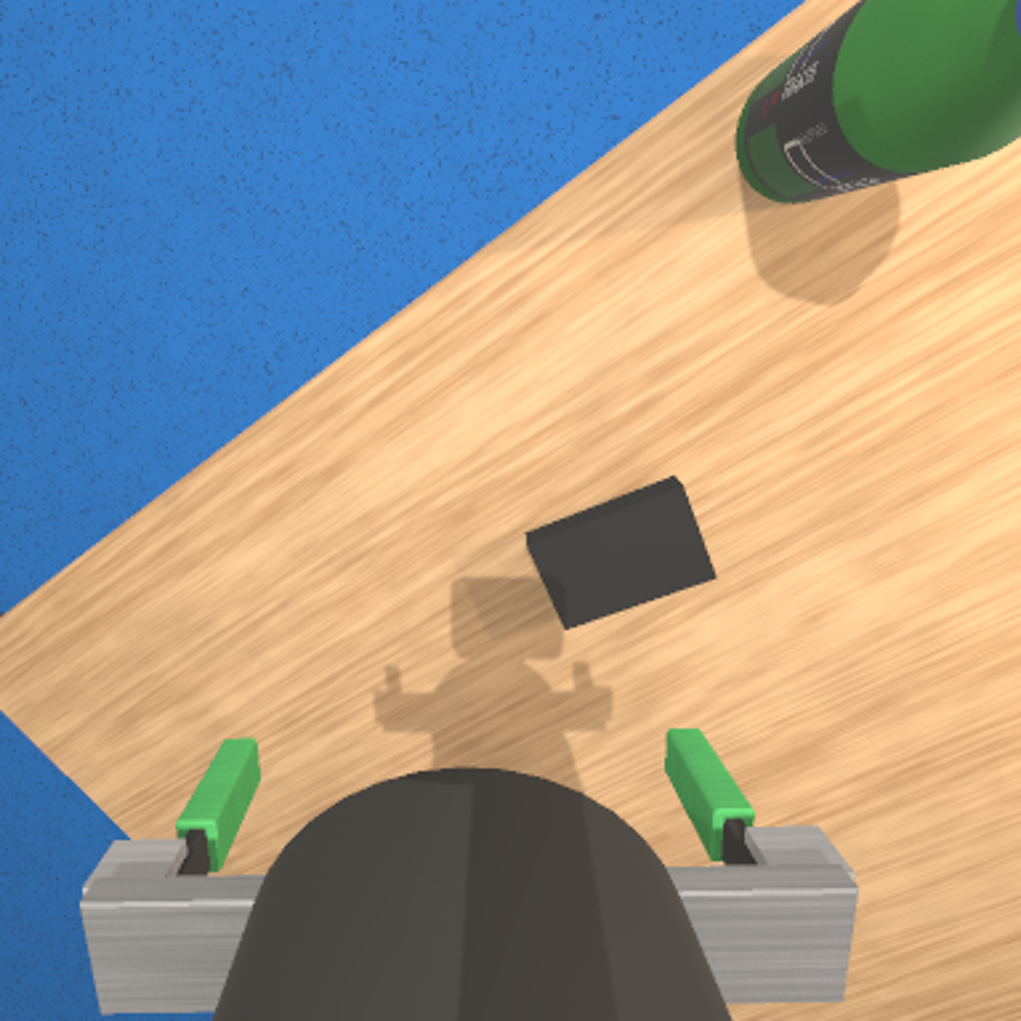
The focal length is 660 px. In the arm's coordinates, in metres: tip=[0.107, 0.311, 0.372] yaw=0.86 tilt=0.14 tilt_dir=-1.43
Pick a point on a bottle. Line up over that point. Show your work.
Bottle: at (913, 91)
Where the gripper would land: (493, 456)
Error right in the image ≈ 0.140 m
Error up in the image ≈ 0.160 m
Image right, in the arm's axes = (cos(yaw), sin(yaw)) = (cos(0.86), sin(0.86)) = (0.652, 0.758)
Image up, in the arm's axes = (-sin(yaw), cos(yaw)) = (-0.758, 0.652)
Move = error right × image right + error up × image up = 0.140 × (0.652, 0.758) + 0.160 × (-0.758, 0.652) = (-0.030, 0.210) m
Goal = tip + move = (0.107, 0.311) + (-0.030, 0.210) = (0.077, 0.521) m
Distance to move = √((-0.030)² + 0.210²) = 0.212 m
Lined up to begin with (within 0.02 m)? 0.212 ≥ 0.02, so no
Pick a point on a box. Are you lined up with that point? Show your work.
Box: at (620, 554)
Where the gripper would land: (493, 456)
Error right in the image ≈ 0.080 m
Error up in the image ≈ -0.056 m
Image right, in the arm's axes = (cos(yaw), sin(yaw)) = (cos(0.86), sin(0.86)) = (0.652, 0.758)
Image up, in the arm's axes = (-sin(yaw), cos(yaw)) = (-0.758, 0.652)
Move = error right × image right + error up × image up = 0.080 × (0.652, 0.758) + (-0.056) × (-0.758, 0.652) = (0.095, 0.024) m
Goal = tip + move = (0.107, 0.311) + (0.095, 0.024) = (0.202, 0.335) m
Distance to move = √(0.095² + 0.024²) = 0.098 m
Lined up (within 0.02 m)? 0.098 ≥ 0.02, so no
